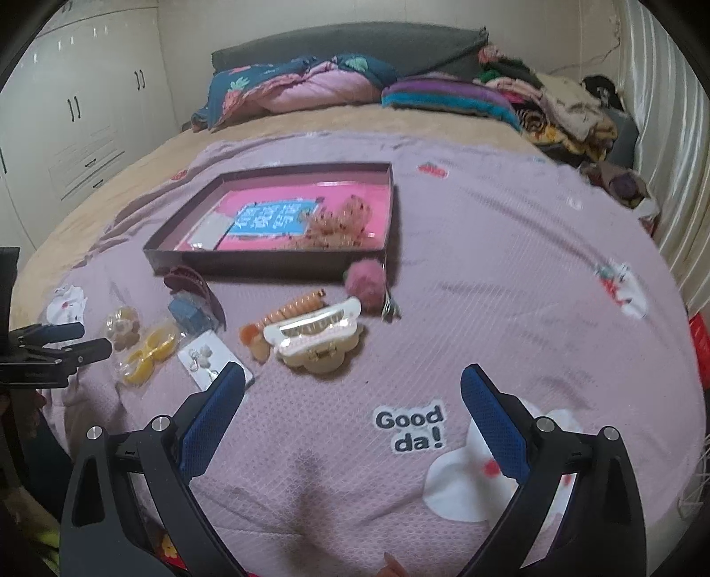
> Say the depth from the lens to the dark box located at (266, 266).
254mm
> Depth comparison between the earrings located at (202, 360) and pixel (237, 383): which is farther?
the earrings located at (202, 360)
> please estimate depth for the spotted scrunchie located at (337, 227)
274mm
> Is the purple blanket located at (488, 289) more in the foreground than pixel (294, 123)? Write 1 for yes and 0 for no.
1
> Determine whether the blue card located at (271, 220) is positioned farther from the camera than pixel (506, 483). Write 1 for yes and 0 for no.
1
